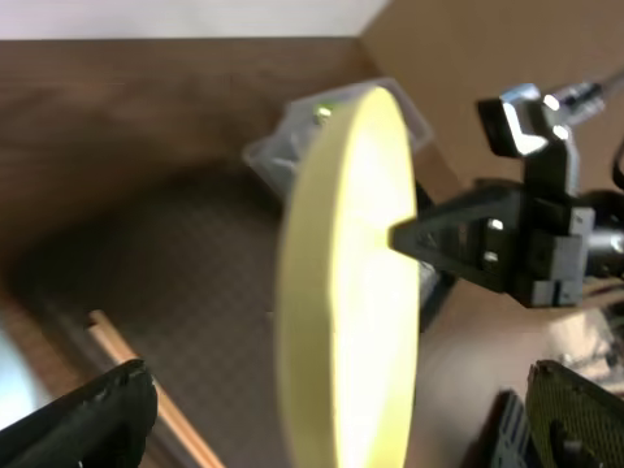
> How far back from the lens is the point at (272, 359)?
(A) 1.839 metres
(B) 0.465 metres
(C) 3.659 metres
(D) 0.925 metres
B
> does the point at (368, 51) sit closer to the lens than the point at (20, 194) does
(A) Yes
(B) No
B
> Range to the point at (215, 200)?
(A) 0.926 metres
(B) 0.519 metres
B
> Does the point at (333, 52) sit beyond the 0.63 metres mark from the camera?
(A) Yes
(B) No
A
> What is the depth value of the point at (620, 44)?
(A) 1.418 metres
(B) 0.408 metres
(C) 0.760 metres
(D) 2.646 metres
C
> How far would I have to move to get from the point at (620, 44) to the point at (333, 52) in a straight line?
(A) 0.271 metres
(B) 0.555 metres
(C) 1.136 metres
B
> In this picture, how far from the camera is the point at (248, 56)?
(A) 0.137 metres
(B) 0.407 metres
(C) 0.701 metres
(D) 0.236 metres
C
